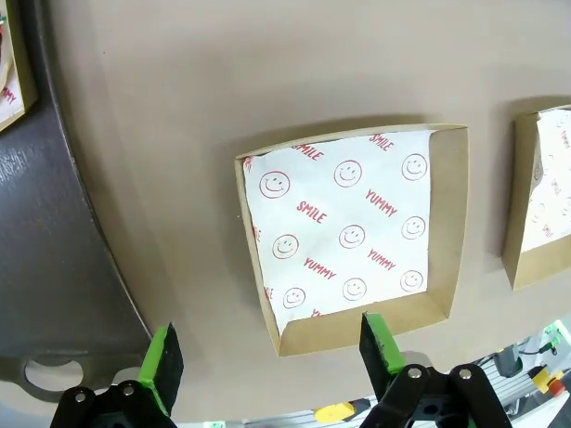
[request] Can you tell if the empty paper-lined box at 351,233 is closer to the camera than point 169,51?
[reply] No.
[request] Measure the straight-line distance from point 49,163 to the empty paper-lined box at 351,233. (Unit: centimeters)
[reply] 21 centimeters.
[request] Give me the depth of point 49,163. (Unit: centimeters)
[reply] 18 centimeters.
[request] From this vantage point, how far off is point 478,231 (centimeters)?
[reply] 24 centimeters.
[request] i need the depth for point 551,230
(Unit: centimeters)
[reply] 25 centimeters.
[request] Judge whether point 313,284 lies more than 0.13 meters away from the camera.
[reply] Yes.
